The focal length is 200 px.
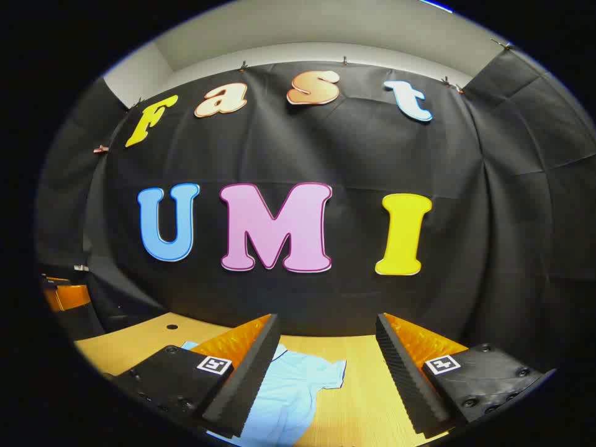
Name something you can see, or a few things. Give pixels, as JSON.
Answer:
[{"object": "shirt", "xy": [296, 388]}, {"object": "table", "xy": [364, 397]}]

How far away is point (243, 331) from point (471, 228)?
770mm

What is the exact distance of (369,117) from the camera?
632mm

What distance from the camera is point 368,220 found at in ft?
1.939

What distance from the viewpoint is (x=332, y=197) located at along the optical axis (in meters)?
0.610

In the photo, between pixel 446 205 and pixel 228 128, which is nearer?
pixel 446 205

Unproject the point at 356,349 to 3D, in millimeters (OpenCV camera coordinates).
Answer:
(173, 469, 510)

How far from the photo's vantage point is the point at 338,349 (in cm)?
52.6

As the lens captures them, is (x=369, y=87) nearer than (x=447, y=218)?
No

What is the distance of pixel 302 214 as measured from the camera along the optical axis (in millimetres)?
608

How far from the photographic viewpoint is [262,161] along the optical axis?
64.7 centimetres

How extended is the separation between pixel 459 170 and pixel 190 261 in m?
1.095

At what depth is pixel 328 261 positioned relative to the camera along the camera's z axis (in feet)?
1.958

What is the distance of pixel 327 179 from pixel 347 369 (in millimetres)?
656

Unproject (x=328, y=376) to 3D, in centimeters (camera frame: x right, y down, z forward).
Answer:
(5.7, 45.0, 36.7)

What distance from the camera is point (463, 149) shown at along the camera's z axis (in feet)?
1.840

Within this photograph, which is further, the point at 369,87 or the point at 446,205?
the point at 369,87

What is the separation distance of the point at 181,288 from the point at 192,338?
0.767 feet
